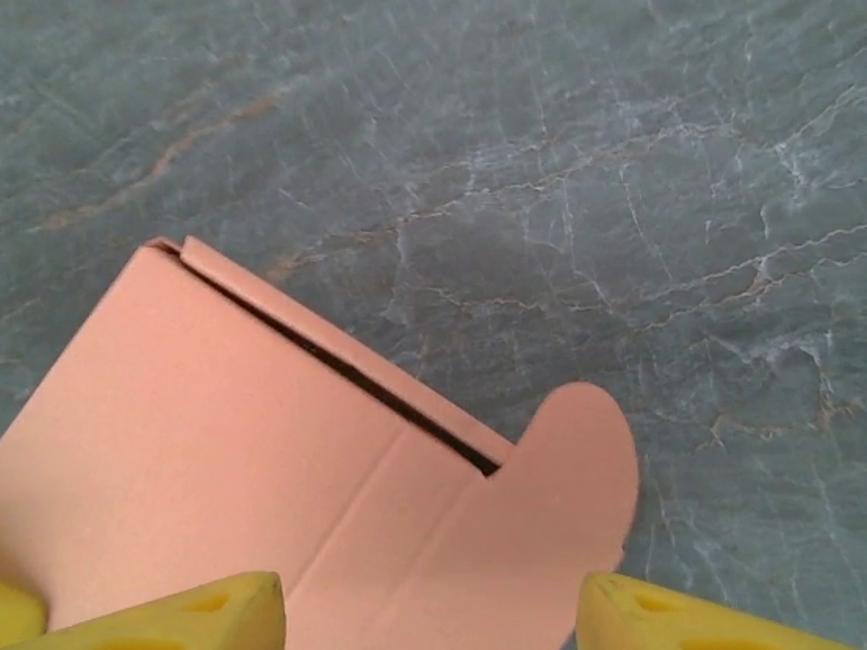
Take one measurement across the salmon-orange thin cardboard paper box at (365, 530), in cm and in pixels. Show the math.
Actual size ≈ 14.0 cm
Endpoints: (59, 360), (564, 641)
Size in pixels = √((564 - 59)² + (641 - 360)²) = 578 px
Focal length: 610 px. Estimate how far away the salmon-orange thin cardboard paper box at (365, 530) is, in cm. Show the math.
Distance = focal length × actual size / size in pixels = 610 × 14.0 / 578 = 14.8 cm
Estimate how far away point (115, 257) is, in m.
0.322
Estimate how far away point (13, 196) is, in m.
0.371
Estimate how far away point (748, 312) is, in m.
0.203
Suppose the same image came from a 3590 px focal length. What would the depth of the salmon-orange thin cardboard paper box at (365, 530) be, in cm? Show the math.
Distance = focal length × actual size / size in pixels = 3590 × 14.0 / 578 = 87.0 cm
